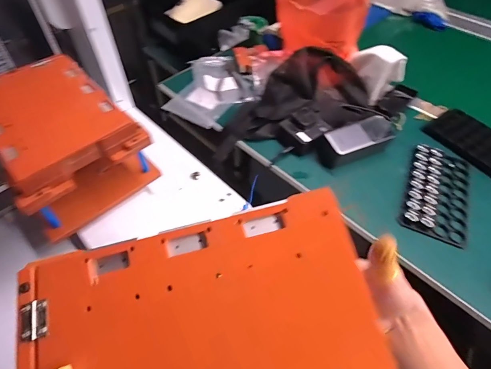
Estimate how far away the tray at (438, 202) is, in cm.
56.0
